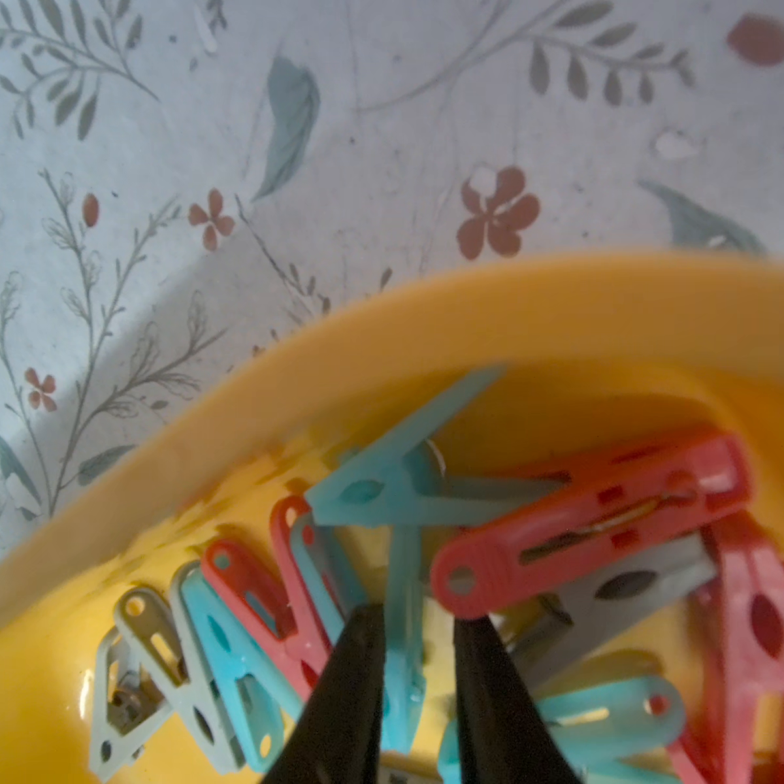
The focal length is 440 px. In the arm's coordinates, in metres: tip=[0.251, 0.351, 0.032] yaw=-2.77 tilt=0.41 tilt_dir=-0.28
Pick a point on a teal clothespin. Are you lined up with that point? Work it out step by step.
Teal clothespin: at (400, 503)
Where the gripper would land: (428, 617)
Error right in the picture ≈ -0.005 m
Error up in the picture ≈ 0.028 m
Picture right, in the arm's axes = (cos(yaw), sin(yaw)) = (cos(-2.77), sin(-2.77)) = (-0.932, -0.363)
Picture up, in the arm's axes = (-sin(yaw), cos(yaw)) = (0.363, -0.932)
Move = error right × picture right + error up × picture up = -0.005 × (-0.932, -0.363) + 0.028 × (0.363, -0.932) = (0.015, -0.024) m
Goal = tip + move = (0.251, 0.351) + (0.015, -0.024) = (0.266, 0.327) m
Distance to move = √(0.015² + (-0.024)²) = 0.028 m
Lined up (within 0.02 m)? 0.028 ≥ 0.02, so no
